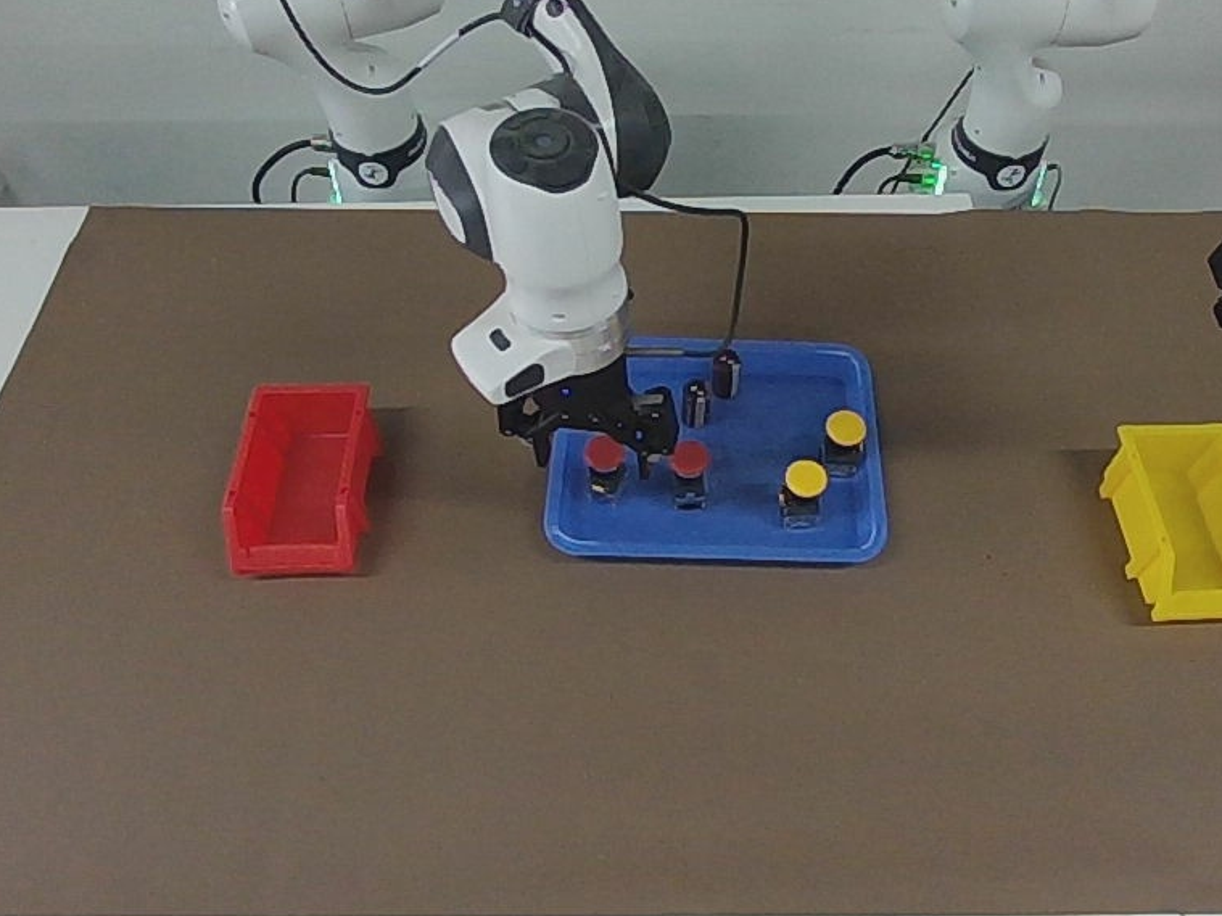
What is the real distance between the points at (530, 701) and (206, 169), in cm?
152.2
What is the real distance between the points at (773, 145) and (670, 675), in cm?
132.2
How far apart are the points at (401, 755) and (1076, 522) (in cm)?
67.6
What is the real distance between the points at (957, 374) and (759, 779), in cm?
49.9
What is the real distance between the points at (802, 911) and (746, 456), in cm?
42.9
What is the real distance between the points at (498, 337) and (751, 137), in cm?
134.9
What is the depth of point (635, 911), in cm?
78.2
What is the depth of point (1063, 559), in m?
0.968
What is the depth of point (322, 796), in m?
0.830
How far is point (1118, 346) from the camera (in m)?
1.125
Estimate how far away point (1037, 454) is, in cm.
103.9
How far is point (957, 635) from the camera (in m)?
0.925
